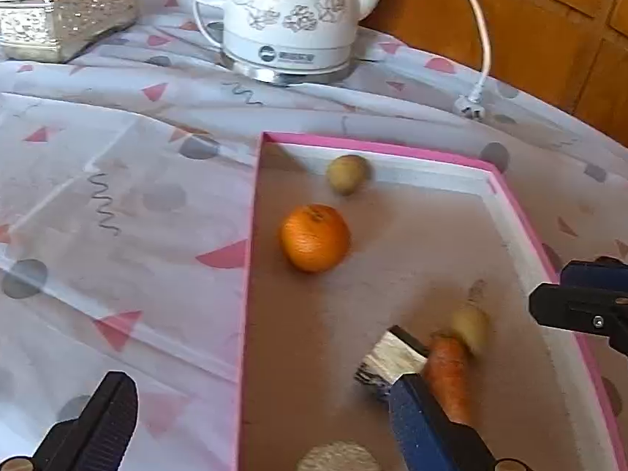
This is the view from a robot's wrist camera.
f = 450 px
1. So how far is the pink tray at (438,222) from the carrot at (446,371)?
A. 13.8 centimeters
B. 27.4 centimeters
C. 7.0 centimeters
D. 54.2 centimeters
A
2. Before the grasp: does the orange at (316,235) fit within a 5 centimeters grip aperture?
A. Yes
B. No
A
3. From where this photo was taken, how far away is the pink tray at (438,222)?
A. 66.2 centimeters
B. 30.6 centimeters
B
